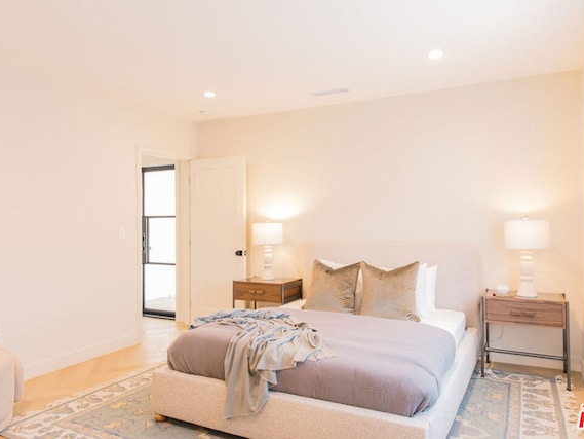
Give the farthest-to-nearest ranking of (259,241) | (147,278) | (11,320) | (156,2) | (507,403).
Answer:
(147,278) > (259,241) > (11,320) > (507,403) > (156,2)

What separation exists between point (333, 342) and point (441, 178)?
2.29 m

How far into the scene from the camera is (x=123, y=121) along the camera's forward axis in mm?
4802

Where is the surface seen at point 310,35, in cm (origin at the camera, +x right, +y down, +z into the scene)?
(13, -129, 309)

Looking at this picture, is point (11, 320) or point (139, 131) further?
point (139, 131)

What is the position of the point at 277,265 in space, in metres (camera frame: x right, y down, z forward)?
(-0.17, 0.55, 5.25)

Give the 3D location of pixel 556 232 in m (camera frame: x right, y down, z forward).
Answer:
(2.34, 0.12, 3.87)

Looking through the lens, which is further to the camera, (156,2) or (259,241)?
(259,241)

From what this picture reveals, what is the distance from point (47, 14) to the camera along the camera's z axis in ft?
9.09

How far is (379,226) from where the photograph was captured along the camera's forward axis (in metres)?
4.62

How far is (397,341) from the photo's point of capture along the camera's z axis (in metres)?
2.77

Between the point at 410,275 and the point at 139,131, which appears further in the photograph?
the point at 139,131

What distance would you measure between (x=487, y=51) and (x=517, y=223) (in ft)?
4.59

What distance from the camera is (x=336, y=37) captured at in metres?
3.12

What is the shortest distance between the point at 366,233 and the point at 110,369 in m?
2.81

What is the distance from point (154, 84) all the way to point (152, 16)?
1389mm

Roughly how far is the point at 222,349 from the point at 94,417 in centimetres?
109

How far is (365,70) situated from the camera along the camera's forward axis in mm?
3793

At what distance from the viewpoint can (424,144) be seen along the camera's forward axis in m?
4.42

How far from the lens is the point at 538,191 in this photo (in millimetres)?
3943

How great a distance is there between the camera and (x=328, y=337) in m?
2.92

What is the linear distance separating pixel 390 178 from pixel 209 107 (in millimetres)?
2146

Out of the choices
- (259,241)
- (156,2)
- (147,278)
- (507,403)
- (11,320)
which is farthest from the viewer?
(147,278)
